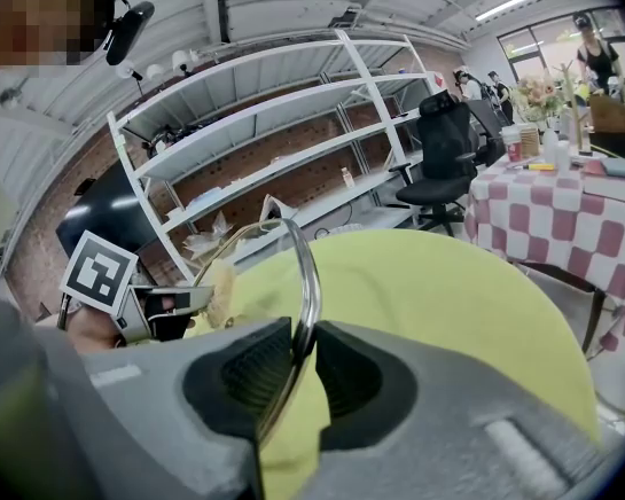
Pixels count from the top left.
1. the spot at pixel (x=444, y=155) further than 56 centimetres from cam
Yep.
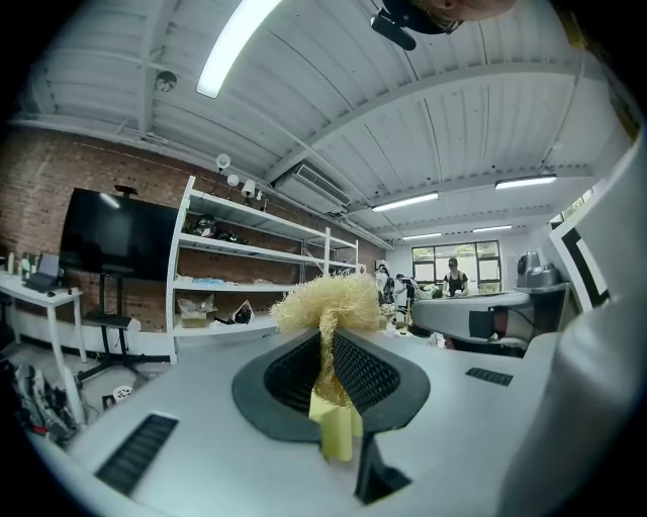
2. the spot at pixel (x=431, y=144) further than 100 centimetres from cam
Yep.
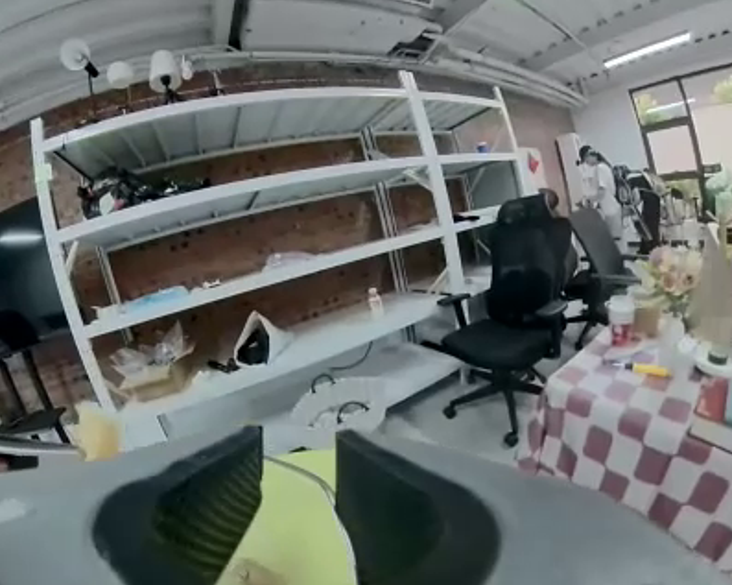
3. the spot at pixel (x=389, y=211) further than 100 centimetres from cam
Yep.
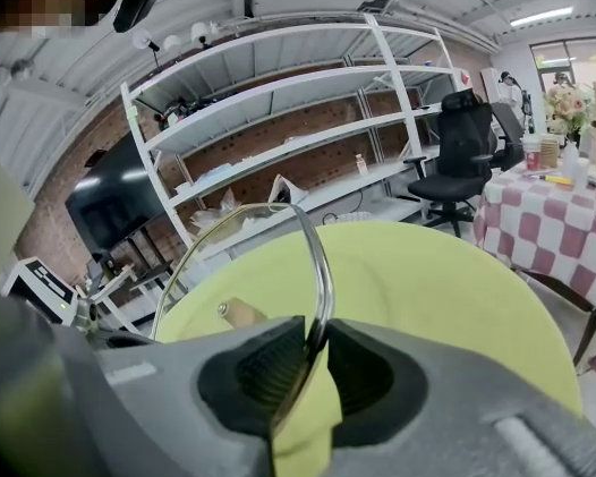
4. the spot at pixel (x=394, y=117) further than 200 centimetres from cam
Nope.
